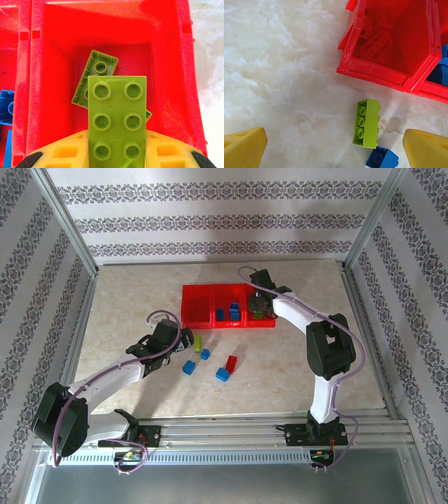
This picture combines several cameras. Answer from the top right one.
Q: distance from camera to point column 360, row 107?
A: Depth: 21.6 centimeters.
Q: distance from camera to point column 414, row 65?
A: Depth: 20.4 centimeters.
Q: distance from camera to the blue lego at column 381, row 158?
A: Depth: 18.1 centimeters.
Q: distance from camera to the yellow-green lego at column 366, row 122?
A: Depth: 18.1 centimeters.
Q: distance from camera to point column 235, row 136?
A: Depth: 7.7 centimeters.
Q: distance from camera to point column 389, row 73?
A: Depth: 19.8 centimeters.
